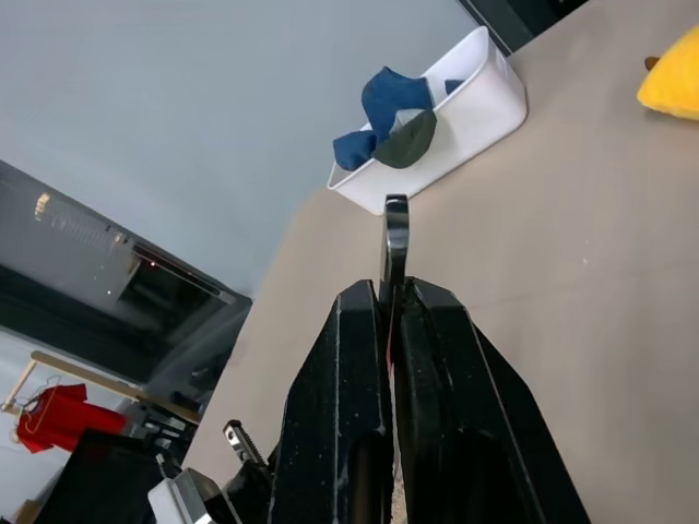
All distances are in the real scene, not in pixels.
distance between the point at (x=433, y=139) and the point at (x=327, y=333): 46 cm
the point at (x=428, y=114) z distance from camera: 46 cm
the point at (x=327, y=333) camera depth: 8 cm
